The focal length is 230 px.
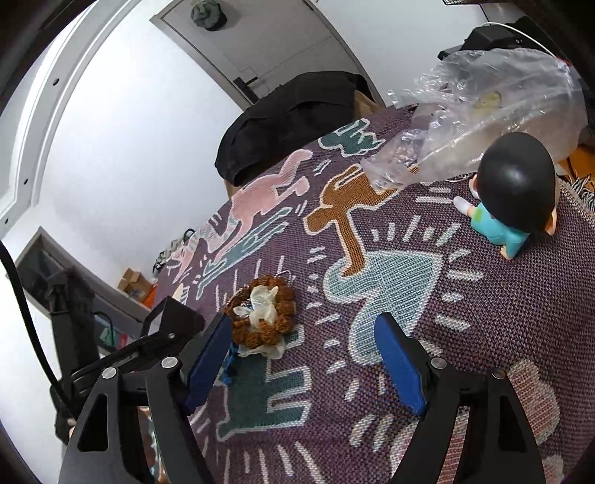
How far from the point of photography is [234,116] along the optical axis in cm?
134.5

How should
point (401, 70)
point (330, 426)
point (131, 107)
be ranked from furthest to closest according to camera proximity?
point (131, 107)
point (401, 70)
point (330, 426)

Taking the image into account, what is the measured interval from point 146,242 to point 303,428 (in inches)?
92.95

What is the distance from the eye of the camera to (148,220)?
176.3 centimetres

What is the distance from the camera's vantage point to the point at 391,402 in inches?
4.75

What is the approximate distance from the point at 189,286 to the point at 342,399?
1.312 ft

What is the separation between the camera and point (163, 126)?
1270 millimetres

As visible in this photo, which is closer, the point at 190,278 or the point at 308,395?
the point at 308,395

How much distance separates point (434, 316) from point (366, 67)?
1691 mm

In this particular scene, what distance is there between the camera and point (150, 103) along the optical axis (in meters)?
1.12

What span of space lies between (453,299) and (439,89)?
249 millimetres

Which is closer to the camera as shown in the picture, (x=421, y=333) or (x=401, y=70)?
(x=421, y=333)

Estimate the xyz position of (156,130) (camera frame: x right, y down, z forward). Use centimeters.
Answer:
(-109.2, -94.9, 127.4)

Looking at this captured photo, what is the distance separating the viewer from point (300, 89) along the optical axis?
503mm

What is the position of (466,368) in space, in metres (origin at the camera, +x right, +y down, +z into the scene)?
(0.104, 0.070, 0.103)

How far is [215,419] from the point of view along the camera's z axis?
0.639 ft

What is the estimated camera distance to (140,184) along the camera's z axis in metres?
1.53

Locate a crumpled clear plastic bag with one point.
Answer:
(483, 111)

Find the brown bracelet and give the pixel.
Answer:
[264,312]
